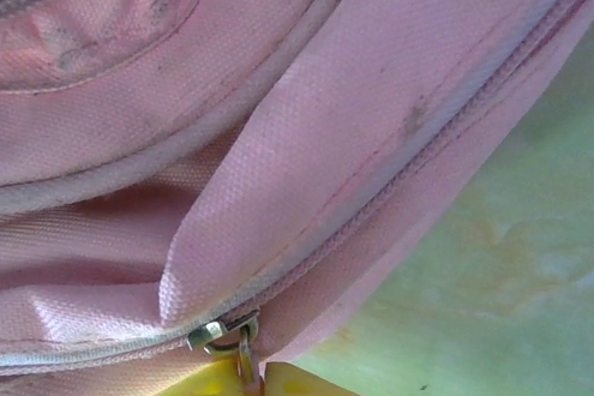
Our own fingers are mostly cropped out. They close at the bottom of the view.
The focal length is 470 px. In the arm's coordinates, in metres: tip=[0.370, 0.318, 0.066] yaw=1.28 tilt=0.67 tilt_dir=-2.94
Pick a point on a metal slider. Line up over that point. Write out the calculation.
Metal slider: pixel (216, 333)
Going straight down, the gripper lands at: (292, 361)
Error right in the image: about -0.006 m
Error up in the image: about 0.011 m
Image right, in the arm's axes = (cos(yaw), sin(yaw)) = (cos(1.28), sin(1.28)) = (0.287, 0.958)
Image up, in the arm's axes = (-sin(yaw), cos(yaw)) = (-0.958, 0.287)
Move = error right * image right + error up * image up = -0.006 * (0.287, 0.958) + 0.011 * (-0.958, 0.287) = (-0.012, -0.003) m
New position = tip + move = (0.370, 0.318) + (-0.012, -0.003) = (0.358, 0.315) m
Length of the move = sqrt((-0.012)^2 + (-0.003)^2) = 0.012 m
Lined up to begin with (within 0.02 m)? 0.012 < 0.02, so yes
